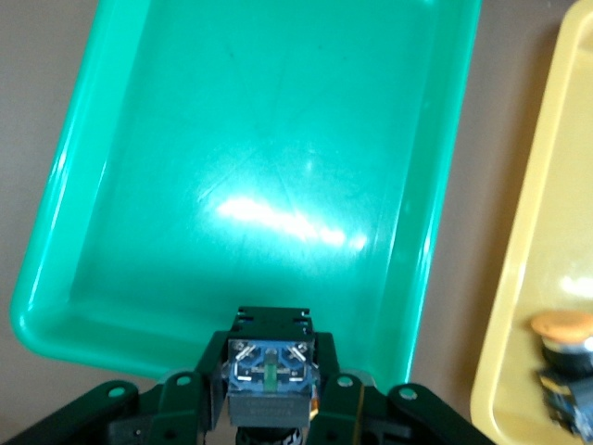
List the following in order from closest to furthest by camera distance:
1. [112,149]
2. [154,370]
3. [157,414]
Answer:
[157,414]
[154,370]
[112,149]

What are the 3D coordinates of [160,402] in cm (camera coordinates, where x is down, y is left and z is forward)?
(5.3, 4.1, 10.6)

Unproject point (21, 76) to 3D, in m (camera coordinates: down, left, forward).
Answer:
(-0.105, 0.197, 0.253)

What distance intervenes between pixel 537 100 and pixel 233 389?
29.7cm

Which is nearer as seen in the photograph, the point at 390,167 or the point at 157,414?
the point at 157,414

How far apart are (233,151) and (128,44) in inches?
4.13

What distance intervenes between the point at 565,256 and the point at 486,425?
138mm

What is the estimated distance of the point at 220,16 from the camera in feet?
0.869

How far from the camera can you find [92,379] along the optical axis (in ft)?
0.790

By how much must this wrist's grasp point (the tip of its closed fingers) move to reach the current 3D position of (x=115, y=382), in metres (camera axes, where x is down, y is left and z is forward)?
(-0.009, 0.048, -0.050)

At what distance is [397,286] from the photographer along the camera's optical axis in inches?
9.78

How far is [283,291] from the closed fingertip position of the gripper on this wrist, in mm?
90

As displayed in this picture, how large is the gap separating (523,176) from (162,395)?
280 millimetres

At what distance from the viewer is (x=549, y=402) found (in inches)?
10.05

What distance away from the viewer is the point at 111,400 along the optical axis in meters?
0.105

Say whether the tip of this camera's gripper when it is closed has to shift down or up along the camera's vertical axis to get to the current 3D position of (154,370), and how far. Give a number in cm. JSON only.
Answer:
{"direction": "down", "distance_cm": 3.1}

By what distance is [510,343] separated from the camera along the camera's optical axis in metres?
0.260

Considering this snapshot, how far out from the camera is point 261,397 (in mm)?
135

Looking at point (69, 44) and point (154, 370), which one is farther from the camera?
point (69, 44)

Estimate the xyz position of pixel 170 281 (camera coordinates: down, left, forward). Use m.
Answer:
(0.040, 0.090, 0.249)

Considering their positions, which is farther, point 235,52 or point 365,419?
point 235,52

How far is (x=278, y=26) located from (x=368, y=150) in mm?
115

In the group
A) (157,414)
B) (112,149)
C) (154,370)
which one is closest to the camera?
(157,414)

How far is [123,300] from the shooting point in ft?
0.805

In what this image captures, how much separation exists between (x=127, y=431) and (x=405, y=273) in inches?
7.49

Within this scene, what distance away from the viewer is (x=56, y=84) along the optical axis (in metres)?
0.254

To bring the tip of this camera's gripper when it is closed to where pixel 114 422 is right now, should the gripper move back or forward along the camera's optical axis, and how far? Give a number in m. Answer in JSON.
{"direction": "back", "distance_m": 0.063}
